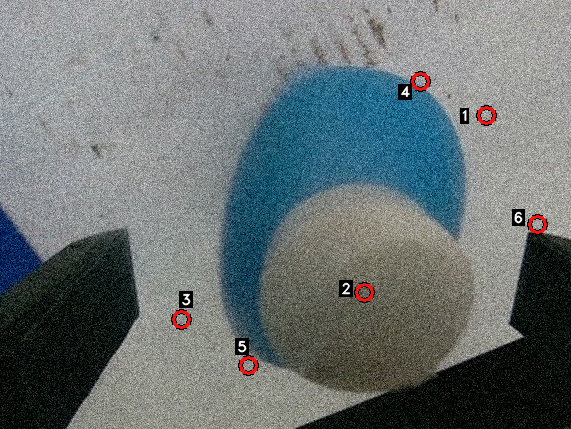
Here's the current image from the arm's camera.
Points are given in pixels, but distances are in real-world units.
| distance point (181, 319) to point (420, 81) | 222 millimeters. |
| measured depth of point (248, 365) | 290 millimeters. |
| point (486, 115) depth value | 231 millimeters. |
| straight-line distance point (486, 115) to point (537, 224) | 83 millimeters. |
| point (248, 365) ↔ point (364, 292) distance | 266 millimeters. |
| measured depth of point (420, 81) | 225 millimeters. |
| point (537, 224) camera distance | 253 millimeters. |
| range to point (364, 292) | 48 millimeters. |
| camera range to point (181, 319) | 277 millimeters. |
